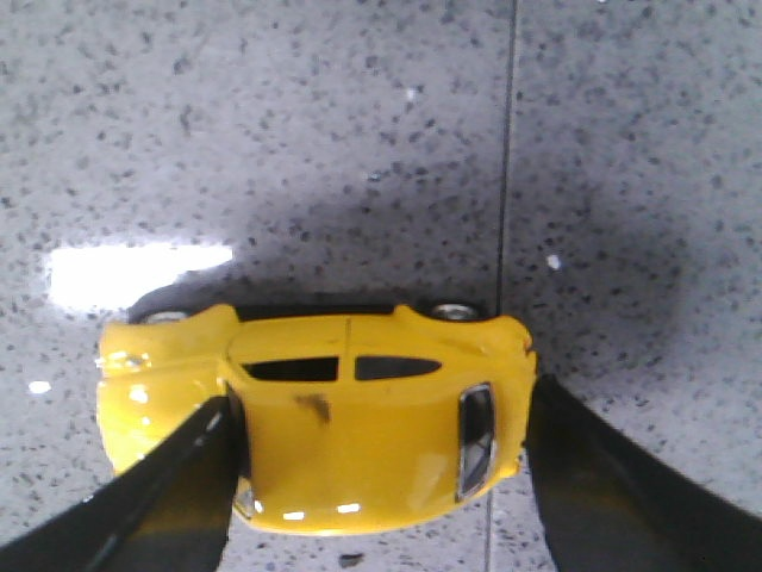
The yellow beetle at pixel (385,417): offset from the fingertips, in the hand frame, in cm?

left by 0.2 centimetres / up by 0.7 centimetres / back by 0.5 centimetres

